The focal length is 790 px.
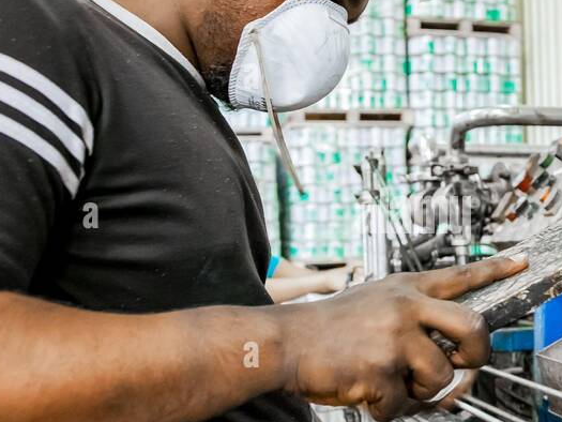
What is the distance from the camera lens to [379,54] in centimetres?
599

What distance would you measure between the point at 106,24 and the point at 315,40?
0.38m

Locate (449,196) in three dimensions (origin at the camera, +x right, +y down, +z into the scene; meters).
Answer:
(0.51, -0.04, 2.33)

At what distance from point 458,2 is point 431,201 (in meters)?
3.95

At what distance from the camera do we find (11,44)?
0.82m

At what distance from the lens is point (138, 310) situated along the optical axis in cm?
92

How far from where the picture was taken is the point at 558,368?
1.54 meters

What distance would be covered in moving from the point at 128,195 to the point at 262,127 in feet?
17.7

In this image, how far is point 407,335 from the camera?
809mm

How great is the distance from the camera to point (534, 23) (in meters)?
5.93

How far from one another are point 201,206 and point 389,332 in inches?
11.1

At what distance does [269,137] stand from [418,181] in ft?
12.0

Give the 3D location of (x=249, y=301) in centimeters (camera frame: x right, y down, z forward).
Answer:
(-4, 12, 103)

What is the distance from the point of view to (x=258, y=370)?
768 millimetres

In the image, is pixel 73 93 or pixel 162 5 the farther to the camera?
pixel 162 5

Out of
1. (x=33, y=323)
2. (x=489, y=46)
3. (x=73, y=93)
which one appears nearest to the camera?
(x=33, y=323)

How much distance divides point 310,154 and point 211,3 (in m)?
4.85

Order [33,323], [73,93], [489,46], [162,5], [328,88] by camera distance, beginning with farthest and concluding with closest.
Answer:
1. [489,46]
2. [328,88]
3. [162,5]
4. [73,93]
5. [33,323]

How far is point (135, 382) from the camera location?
2.39ft

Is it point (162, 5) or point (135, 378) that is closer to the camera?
point (135, 378)

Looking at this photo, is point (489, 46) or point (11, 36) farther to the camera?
point (489, 46)

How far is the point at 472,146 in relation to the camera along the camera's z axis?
3040mm

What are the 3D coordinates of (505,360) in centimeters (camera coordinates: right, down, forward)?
(63, 42, 212)
